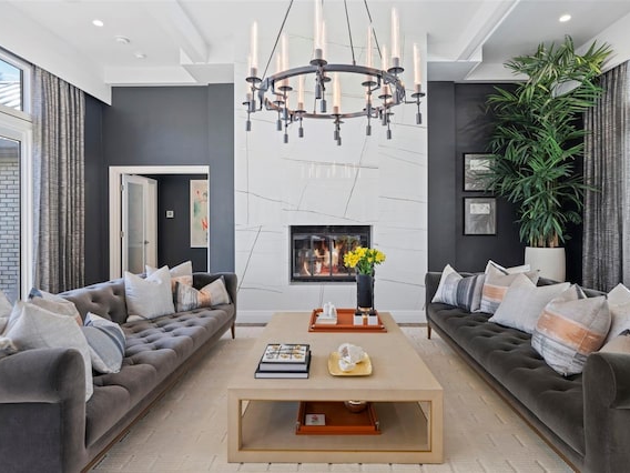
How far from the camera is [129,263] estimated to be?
6.08 m

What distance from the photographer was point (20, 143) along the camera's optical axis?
426 cm

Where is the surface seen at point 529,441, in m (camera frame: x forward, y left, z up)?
(2.10, -1.12, -1.06)

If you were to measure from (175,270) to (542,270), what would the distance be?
394cm

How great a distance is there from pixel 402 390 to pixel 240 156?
369cm

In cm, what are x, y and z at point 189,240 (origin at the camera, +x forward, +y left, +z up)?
(747, 228, -7)

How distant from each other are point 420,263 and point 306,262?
137 cm

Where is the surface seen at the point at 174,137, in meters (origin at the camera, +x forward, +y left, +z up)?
(5.57, 1.89, 1.34)

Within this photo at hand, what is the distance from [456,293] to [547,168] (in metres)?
1.95

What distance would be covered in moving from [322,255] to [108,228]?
297 cm

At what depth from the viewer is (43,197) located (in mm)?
4420

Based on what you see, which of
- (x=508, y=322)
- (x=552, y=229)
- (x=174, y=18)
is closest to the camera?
(x=508, y=322)

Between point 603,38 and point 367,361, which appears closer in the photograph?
point 367,361

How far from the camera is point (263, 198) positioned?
489cm

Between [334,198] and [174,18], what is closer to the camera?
[174,18]

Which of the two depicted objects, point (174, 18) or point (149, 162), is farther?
point (149, 162)

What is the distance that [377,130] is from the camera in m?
4.81

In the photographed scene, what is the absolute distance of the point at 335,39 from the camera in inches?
184

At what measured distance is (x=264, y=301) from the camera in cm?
490

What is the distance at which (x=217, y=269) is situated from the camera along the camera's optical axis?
5294mm

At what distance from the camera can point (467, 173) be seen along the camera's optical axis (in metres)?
5.29

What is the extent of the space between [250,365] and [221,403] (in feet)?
2.12

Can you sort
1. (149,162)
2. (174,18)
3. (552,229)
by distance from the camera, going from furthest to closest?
(149,162) → (552,229) → (174,18)
